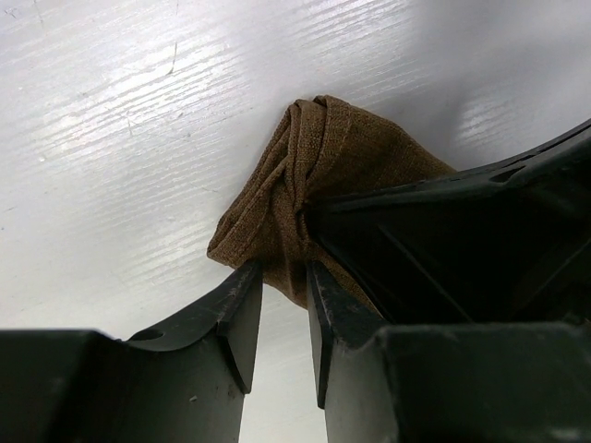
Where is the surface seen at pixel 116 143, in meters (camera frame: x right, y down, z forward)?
(-0.078, -0.036, 0.153)

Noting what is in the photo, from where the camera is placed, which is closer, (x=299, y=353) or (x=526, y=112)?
(x=526, y=112)

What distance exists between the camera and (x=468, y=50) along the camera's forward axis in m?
0.15

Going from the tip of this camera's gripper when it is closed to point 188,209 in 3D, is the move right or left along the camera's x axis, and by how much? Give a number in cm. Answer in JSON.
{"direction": "left", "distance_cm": 4.5}

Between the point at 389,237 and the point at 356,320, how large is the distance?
4.4 cm

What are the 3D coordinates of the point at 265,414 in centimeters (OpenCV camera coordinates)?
(-2.1, 11.9, 22.7)

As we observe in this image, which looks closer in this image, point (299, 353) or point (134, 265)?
point (134, 265)

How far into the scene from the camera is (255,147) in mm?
159

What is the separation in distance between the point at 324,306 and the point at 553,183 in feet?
0.20

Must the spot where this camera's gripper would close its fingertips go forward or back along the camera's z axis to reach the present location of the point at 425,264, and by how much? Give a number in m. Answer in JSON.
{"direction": "back", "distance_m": 0.035}

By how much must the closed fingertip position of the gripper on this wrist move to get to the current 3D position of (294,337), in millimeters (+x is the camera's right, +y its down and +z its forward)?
(4, 46, 55)

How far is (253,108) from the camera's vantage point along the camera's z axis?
152 millimetres

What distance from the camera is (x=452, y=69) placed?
15.2cm

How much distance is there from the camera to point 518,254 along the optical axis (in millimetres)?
94

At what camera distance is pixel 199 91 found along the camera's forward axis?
148 millimetres

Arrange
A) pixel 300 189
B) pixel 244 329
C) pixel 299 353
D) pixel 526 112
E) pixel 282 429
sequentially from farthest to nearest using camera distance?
pixel 282 429, pixel 299 353, pixel 526 112, pixel 300 189, pixel 244 329

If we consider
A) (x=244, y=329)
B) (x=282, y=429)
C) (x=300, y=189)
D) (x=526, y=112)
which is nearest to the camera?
(x=244, y=329)

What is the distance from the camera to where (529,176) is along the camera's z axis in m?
0.08

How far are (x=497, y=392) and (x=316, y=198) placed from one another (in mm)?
121

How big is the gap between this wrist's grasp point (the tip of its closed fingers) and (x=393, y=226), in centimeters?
5.1

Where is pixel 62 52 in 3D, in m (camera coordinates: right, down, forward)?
(-0.091, -0.067, 0.138)

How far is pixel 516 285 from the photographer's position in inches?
3.80

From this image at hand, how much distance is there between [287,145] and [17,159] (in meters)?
0.12

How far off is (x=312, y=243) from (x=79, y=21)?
0.400 ft

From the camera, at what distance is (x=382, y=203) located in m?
0.12

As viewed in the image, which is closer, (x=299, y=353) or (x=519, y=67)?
(x=519, y=67)

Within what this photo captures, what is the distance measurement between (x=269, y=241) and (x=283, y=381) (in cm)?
11.1
